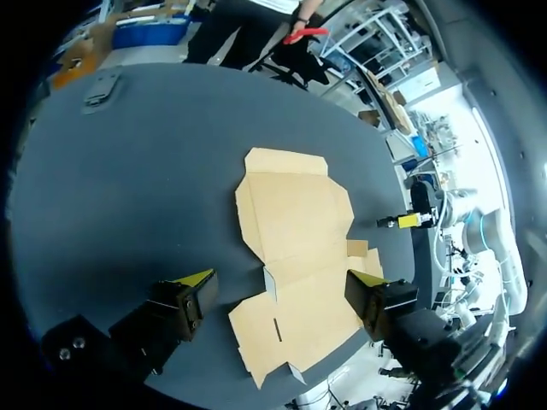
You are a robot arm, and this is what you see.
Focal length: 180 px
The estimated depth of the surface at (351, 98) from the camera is 2606 mm.
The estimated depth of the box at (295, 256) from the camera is 281 mm.
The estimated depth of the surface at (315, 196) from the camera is 338 mm.
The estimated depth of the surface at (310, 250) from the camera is 301 mm.
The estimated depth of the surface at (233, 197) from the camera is 250 mm.
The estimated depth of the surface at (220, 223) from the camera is 230 mm.
